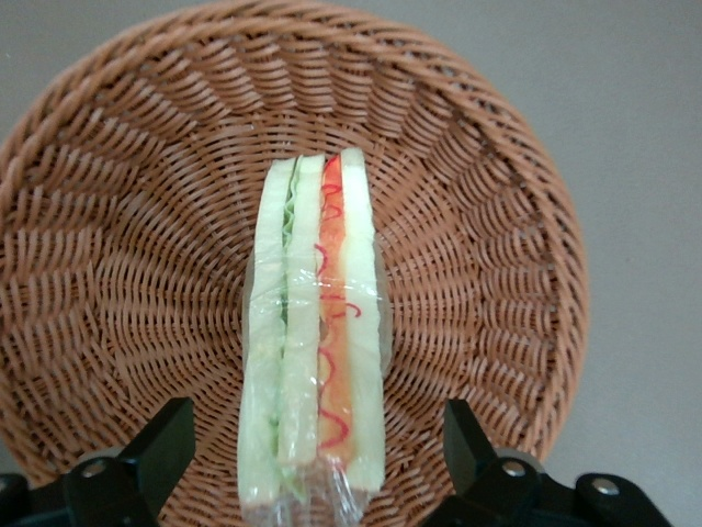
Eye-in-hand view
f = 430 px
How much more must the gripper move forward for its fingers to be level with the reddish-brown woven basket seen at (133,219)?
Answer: 8.3cm
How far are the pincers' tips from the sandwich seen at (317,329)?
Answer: 3.3cm
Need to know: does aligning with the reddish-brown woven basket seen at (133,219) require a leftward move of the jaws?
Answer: Yes
